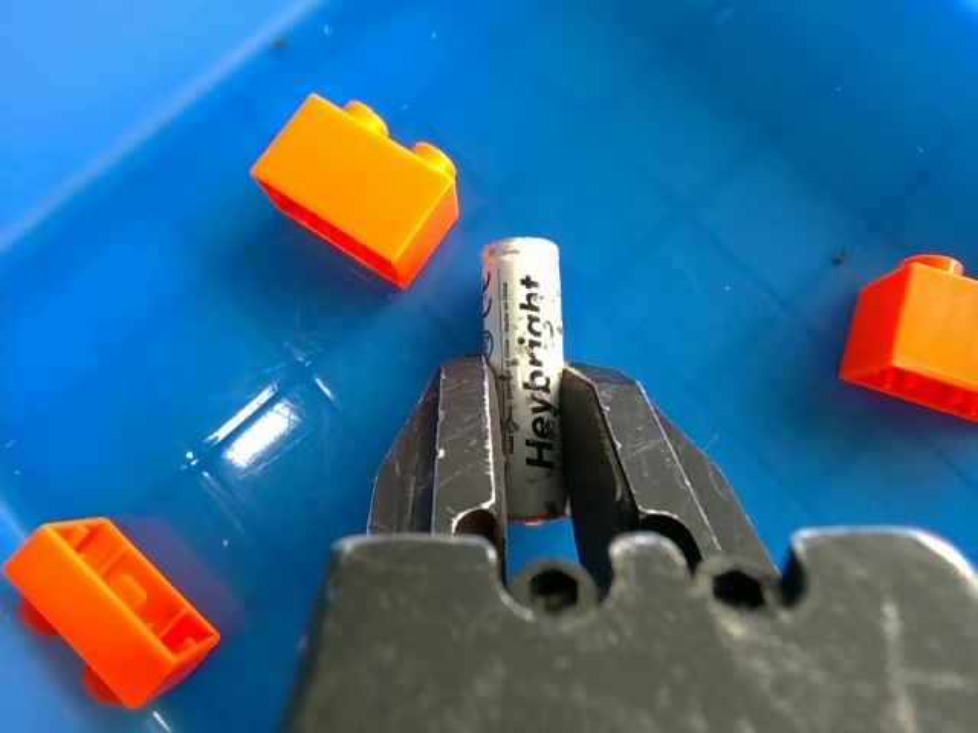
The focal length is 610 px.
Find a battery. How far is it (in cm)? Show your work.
Position in the image: (524, 368)
Edge pixels: (519, 237), (531, 519)
Size in the image = √((531 − 519)² + (519 − 237)²) = 282 px
Physical size ≈ 4.7 cm
Distance from the camera = focal length × physical size / size in the image = 610 × 4.7 / 282 = 10.2 cm
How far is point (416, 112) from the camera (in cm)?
12.8
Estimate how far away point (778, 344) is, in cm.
11.7
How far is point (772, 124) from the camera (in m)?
0.126
